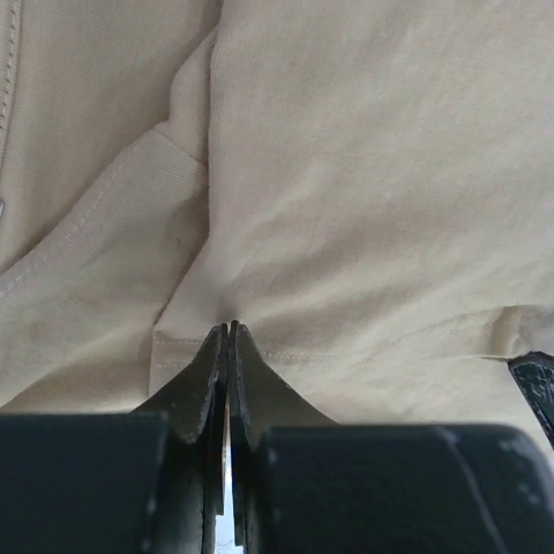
Does the tan cloth at 362,184 lie left or right of the jaws? Answer in a sentence.
For the tan cloth at 362,184, it's right.
Along the approach vector, what's the offset from the TCP to the tan cloth at 362,184 in cm? Tell me briefly.
Looks like 3.0 cm.
